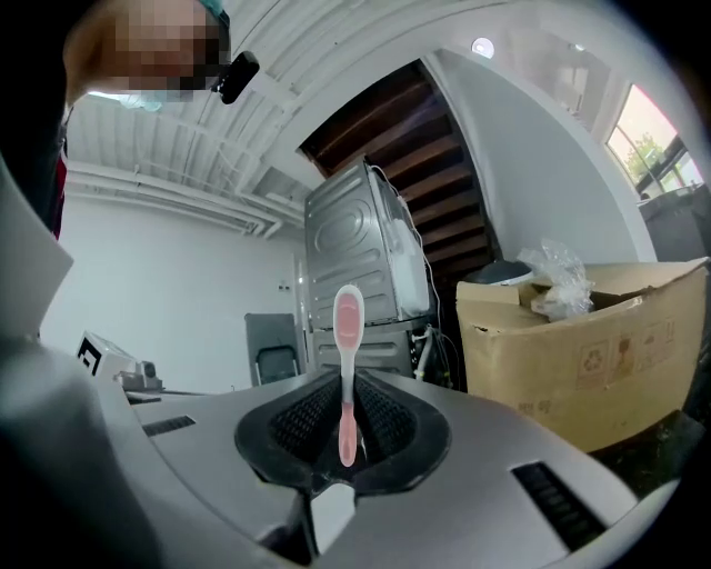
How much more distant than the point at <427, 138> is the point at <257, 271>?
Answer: 0.91m
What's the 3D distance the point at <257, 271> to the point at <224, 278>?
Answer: 0.42m
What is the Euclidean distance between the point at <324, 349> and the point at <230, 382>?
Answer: 1.49m
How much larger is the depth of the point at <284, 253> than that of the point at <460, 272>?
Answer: 0.53m
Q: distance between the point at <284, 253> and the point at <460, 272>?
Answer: 2.45m
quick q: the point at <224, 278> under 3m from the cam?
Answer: yes
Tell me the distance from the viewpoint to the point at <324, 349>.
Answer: 0.77m
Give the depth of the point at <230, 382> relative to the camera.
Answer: 1.36m
